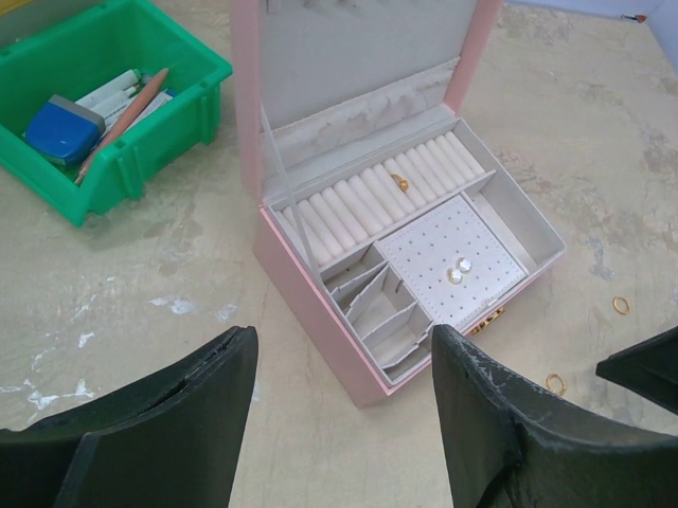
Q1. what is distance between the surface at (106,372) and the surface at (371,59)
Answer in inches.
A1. 12.1 in.

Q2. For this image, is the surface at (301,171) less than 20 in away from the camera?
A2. Yes.

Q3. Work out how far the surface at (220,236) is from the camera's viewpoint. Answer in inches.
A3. 16.5 in.

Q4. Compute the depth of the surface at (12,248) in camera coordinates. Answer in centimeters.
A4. 37.4 cm.

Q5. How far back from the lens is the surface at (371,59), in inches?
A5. 13.3 in.

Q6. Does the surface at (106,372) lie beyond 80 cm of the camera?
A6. No.

